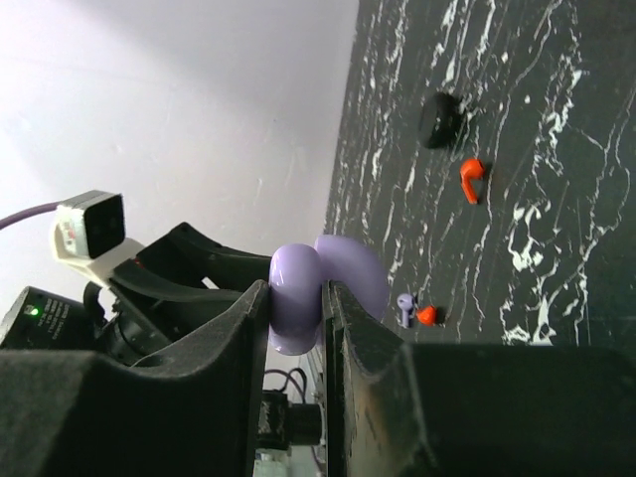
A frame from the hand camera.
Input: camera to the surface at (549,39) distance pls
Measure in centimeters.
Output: 23.6 cm
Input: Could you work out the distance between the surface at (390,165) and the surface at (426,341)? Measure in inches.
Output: 8.8 in
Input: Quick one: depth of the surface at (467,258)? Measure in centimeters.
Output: 29.6 cm
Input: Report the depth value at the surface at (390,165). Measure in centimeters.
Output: 47.4 cm
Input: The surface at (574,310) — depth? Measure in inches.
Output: 7.8 in
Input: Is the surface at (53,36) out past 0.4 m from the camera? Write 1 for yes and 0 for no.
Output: 1
